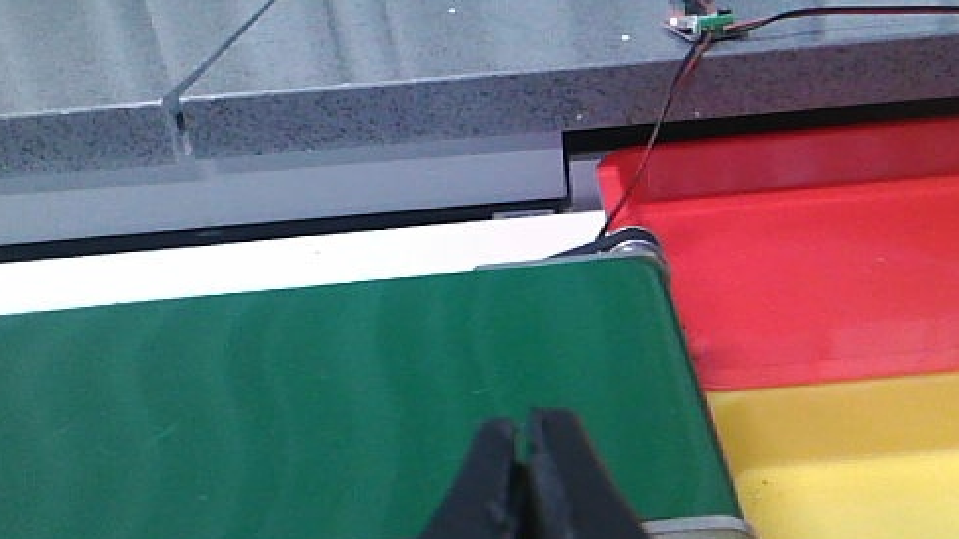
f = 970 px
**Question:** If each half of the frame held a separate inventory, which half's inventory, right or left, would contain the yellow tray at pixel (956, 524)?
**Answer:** Right

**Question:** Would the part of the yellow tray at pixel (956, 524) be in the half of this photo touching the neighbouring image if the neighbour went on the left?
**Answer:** No

